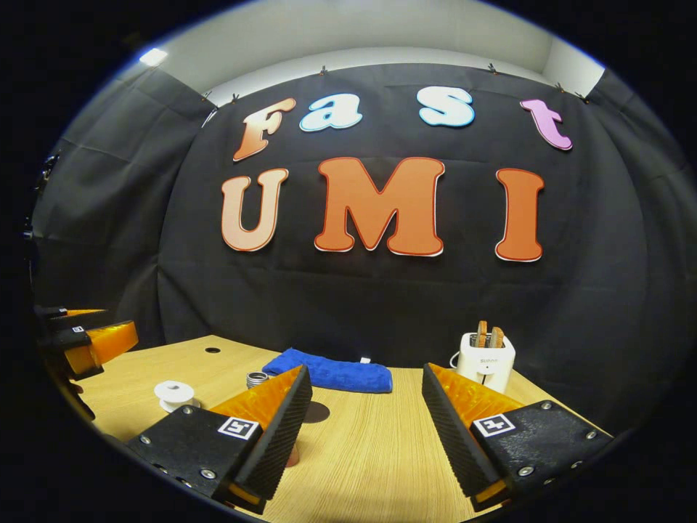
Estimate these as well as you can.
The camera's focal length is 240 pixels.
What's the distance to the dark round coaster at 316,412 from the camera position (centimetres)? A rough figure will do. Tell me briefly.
The camera is 38 centimetres from the dark round coaster at 316,412.
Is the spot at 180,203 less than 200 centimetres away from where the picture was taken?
yes
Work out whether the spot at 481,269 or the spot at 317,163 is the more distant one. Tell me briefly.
The more distant is the spot at 317,163.
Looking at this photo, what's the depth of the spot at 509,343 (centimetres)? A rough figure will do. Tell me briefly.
The depth is 37 centimetres.
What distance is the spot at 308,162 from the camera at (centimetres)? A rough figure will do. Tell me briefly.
The depth is 67 centimetres.
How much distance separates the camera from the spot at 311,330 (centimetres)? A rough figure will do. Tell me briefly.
It's roughly 67 centimetres from the lens.
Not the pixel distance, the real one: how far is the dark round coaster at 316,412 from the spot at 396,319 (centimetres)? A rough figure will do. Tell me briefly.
About 34 centimetres, straight-line.
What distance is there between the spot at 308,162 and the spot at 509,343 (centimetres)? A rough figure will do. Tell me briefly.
Just about 78 centimetres.
